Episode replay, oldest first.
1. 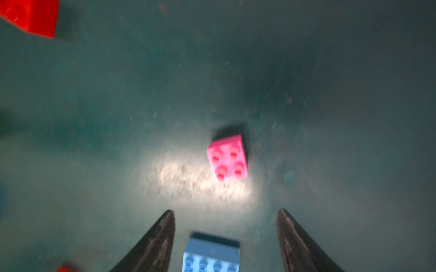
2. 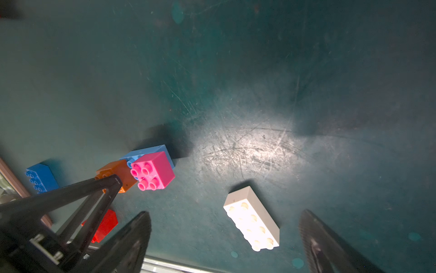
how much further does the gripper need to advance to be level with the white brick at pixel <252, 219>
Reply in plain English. Approx. 0.045 metres.
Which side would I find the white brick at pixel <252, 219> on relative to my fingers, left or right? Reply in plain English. My answer: right.
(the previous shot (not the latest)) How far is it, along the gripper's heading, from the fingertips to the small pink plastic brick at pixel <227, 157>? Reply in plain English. 0.049 metres more.
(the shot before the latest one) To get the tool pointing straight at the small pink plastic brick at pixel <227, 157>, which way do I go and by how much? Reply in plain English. Move the gripper 0.006 metres right and 0.011 metres up.
